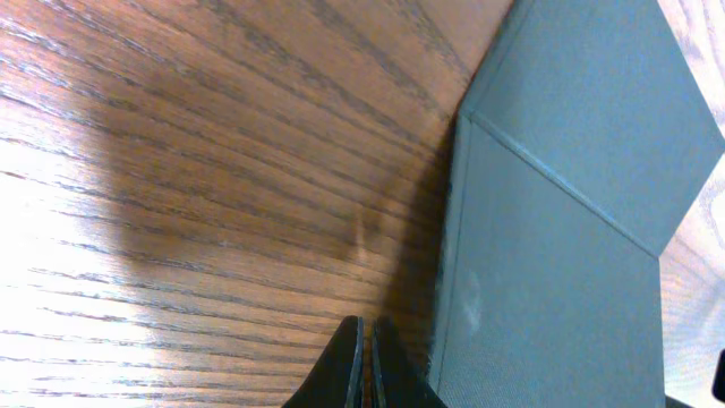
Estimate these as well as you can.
the spot at (x=264, y=129) ↔ the spot at (x=30, y=23) distance (inches) ... 1.8
camera-to-spot at (x=30, y=23) distance (inches) ... 2.5
distance camera to the spot at (x=168, y=166) (inches) ... 3.2
greater camera distance (the spot at (x=65, y=82), the spot at (x=264, y=129)) ... spot at (x=264, y=129)
measured distance the spot at (x=124, y=37) to the spot at (x=168, y=166) (inches) ... 1.0
